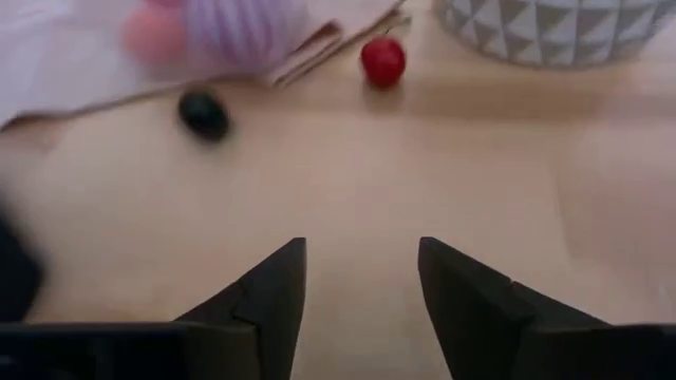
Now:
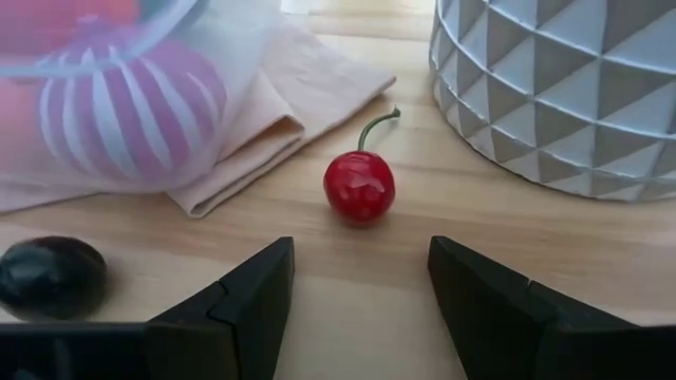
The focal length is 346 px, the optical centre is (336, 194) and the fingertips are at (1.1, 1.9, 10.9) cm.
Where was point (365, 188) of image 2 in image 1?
[386, 60]
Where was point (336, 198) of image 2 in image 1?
[367, 68]
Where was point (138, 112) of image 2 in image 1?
[247, 9]
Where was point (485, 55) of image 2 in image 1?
out of view
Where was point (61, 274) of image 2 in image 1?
[208, 112]
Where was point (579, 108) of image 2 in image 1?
out of view
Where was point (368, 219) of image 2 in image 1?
[388, 84]
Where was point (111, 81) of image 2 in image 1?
out of view
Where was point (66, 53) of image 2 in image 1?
out of view
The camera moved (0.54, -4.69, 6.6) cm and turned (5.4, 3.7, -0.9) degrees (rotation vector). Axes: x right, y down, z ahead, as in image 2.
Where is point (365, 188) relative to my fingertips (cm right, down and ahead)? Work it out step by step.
Match in image 1: (386, 60)
Lens distortion: small
With the camera's turn undone = (386, 60) rotated by (-5.4, -3.7, 0.9) degrees = (364, 98)
Disparity in y = 98 - 188 = -90 px
Pixels from centre = 98 - 194 = -96 px
Depth = (focal length * move down - pixels from centre * move ahead) / disparity = (346 * (-4.69) - (-96) * 6.6) / (-90) = (-1622.74 - (-633.6)) / (-90) = -989.14 / (-90) = 11.0 cm
Right of the camera = (x - centre x) * depth / focal length = (365 - 336) * 11.0 / 346 = 0.9 cm
Down from the camera = (y - centre y) * depth / focal length = (188 - 194) * 11.0 / 346 = -0.2 cm
Offset = (right, down, depth) - fingertips = (0.9, -0.2, 11.0) - (1.1, 1.9, 10.9) = (-0.2, -2.1, 0.1) cm
Between the fingers? no
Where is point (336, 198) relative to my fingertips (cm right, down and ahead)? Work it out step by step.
Match in image 1: (367, 68)
Lens distortion: small
With the camera's turn undone = (367, 68) rotated by (-5.4, -3.7, 0.9) degrees = (346, 105)
Disparity in y = 105 - 198 = -93 px
Pixels from centre = 105 - 194 = -89 px
Depth = (focal length * move down - pixels from centre * move ahead) / disparity = (346 * (-4.69) - (-89) * 6.6) / (-93) = (-1622.74 - (-587.4)) / (-93) = -1035.34 / (-93) = 11.1 cm
Right of the camera = (x - centre x) * depth / focal length = (336 - 336) * 11.1 / 346 = 0.0 cm
Down from the camera = (y - centre y) * depth / focal length = (198 - 194) * 11.1 / 346 = 0.1 cm
Offset = (right, down, depth) - fingertips = (0.0, 0.1, 11.1) - (1.1, 1.9, 10.9) = (-1.1, -1.8, 0.2) cm
Between the fingers? maybe
